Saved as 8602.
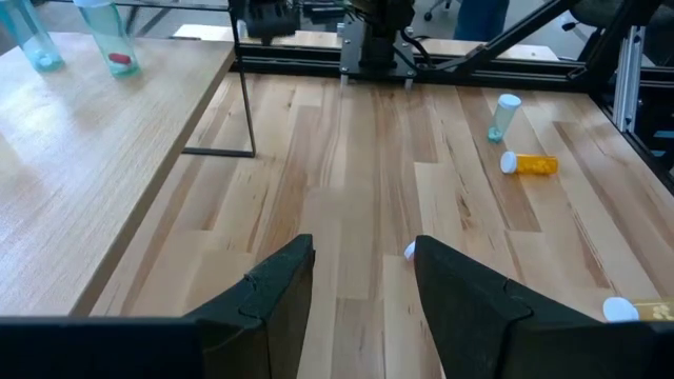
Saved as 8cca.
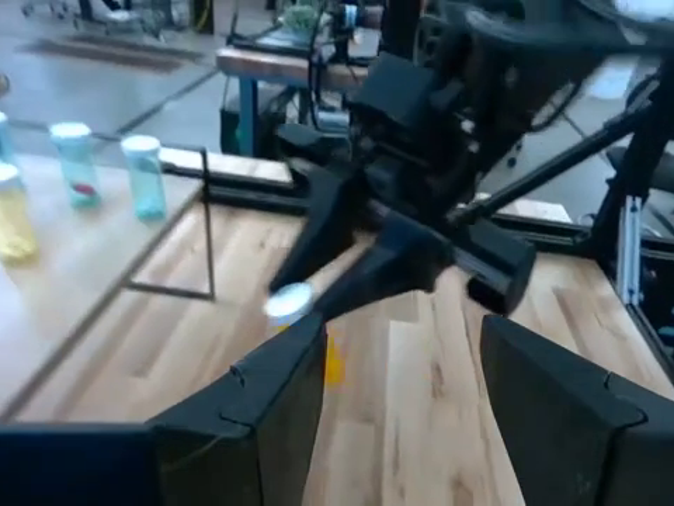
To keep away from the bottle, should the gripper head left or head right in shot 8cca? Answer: right
